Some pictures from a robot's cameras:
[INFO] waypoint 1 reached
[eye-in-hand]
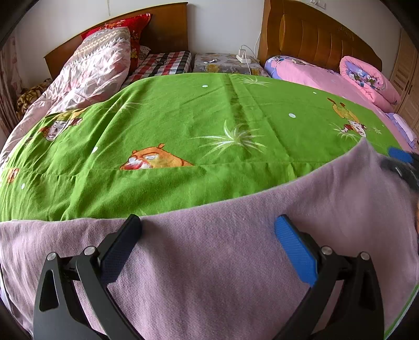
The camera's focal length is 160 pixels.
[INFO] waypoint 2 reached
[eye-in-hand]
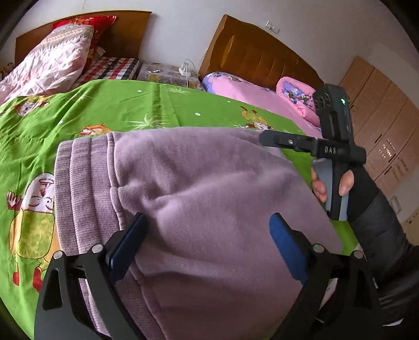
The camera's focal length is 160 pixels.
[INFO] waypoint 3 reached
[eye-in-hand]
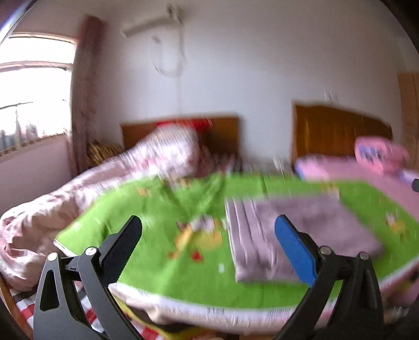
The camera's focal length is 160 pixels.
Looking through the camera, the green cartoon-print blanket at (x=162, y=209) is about 42.0 cm away.
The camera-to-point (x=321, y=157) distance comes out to 133.9 cm.
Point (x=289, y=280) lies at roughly 17.2 cm from the camera.
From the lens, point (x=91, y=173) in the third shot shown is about 96.2 cm away.
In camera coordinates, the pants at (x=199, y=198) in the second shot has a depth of 13.0 cm.
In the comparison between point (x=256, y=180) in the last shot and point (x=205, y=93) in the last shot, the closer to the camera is point (x=256, y=180) in the last shot.
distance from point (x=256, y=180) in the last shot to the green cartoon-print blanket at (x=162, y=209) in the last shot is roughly 38.2 cm
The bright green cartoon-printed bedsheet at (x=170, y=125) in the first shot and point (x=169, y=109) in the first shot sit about 4.0 cm from each other.
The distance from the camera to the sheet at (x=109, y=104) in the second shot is 25.5 cm.
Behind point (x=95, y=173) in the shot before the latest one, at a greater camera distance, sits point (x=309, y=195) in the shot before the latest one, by 10.3 cm.
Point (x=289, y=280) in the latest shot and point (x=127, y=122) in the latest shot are 220.9 cm apart.
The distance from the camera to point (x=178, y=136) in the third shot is 139.8 cm.
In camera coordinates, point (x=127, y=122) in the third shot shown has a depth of 187.0 cm.
